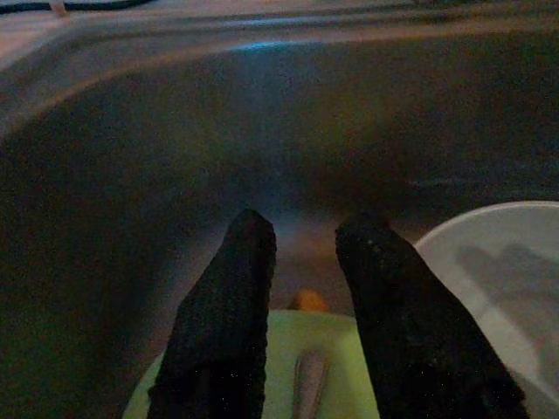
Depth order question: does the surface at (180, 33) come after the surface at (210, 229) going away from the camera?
No

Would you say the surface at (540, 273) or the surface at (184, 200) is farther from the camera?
The surface at (184, 200) is further.

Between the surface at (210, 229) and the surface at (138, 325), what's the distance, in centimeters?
Roughly 8.4 cm in a straight line.

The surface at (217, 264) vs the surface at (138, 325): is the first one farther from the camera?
No

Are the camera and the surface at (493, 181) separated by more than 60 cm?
No

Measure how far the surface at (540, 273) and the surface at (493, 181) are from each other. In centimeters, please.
roughly 9.9 cm

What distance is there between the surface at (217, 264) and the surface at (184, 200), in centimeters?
Around 18.9 cm.

